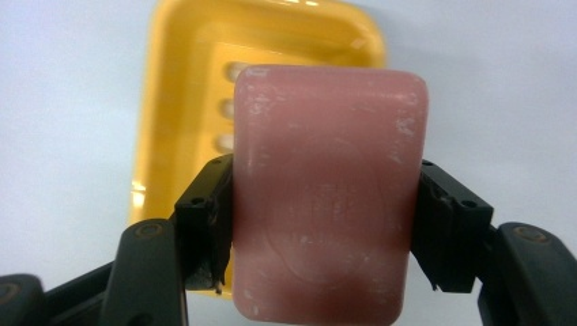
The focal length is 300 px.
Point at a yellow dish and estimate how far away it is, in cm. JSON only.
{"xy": [215, 35], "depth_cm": 13.2}
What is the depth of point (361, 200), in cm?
7.0
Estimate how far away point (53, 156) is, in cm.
16.1
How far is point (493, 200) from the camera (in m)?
0.154
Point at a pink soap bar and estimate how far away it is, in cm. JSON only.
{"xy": [330, 121], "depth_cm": 6.6}
